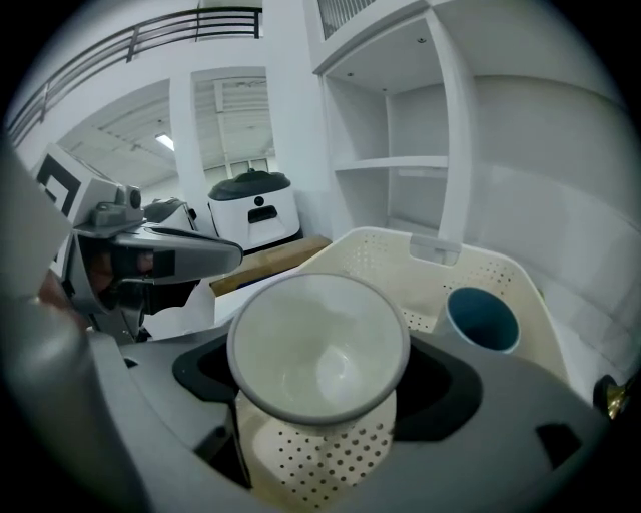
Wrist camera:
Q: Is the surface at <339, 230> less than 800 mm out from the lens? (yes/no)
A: Yes
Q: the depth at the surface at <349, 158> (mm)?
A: 350 mm
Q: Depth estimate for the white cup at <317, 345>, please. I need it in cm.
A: 10.0 cm
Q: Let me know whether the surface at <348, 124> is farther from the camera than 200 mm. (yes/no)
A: Yes
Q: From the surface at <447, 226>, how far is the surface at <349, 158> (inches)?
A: 11.5 in
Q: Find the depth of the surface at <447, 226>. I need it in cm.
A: 17.5 cm
